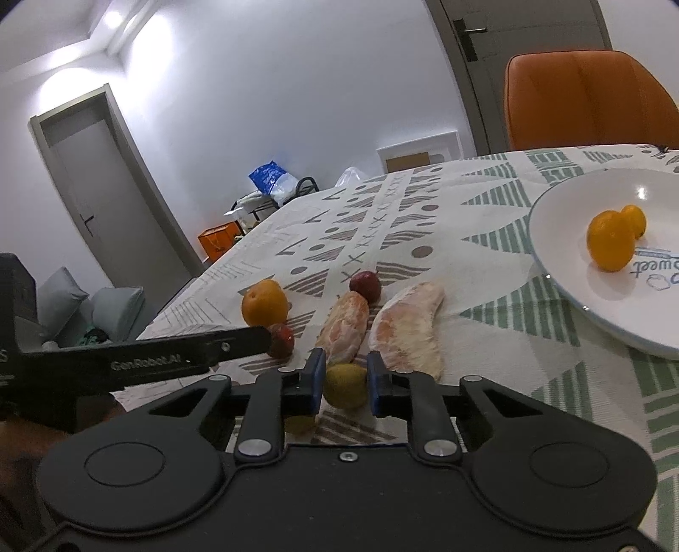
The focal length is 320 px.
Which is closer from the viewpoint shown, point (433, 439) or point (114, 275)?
point (433, 439)

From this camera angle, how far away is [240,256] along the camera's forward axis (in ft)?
1.47

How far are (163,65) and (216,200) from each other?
4.072 ft

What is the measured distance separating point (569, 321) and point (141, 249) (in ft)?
9.29

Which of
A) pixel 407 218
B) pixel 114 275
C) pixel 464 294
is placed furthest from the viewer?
pixel 114 275

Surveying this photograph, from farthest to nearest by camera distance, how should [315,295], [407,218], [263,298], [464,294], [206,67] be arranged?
1. [206,67]
2. [407,218]
3. [315,295]
4. [263,298]
5. [464,294]

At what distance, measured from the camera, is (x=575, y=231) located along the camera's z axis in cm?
18.8

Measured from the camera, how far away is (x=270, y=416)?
68mm

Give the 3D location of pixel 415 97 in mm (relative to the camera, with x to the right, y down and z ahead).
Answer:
(341, -934, 1408)

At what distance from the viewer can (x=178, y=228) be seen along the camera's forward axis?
2.47 metres

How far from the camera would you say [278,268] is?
0.34 meters

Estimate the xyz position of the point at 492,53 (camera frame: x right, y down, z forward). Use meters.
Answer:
(0.685, -1.075, 1.101)

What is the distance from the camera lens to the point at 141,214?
7.400 ft

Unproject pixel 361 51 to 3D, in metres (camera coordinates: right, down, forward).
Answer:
(0.066, -1.188, 1.331)

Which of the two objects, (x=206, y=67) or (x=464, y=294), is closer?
(x=464, y=294)

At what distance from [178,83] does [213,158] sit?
2.248 feet

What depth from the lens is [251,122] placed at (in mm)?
1818

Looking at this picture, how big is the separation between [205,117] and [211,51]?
507 mm

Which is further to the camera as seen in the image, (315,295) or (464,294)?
(315,295)

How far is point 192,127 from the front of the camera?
197.9 cm

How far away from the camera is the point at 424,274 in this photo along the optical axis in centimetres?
24.4

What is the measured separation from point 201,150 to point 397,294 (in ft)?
7.92

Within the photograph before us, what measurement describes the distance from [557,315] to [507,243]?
0.296ft
